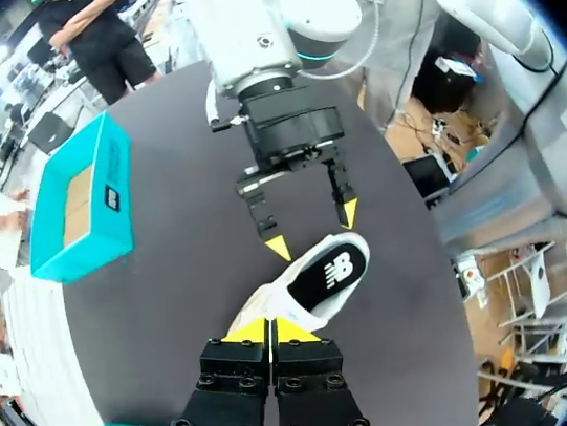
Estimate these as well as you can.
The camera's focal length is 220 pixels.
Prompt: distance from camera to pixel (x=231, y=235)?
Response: ~41.8 centimeters.

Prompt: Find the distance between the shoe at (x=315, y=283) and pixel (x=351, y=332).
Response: ~13.2 centimeters.

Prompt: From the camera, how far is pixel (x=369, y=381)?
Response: ~30.5 centimeters.

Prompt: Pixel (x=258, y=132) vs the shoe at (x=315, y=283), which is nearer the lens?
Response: Pixel (x=258, y=132).

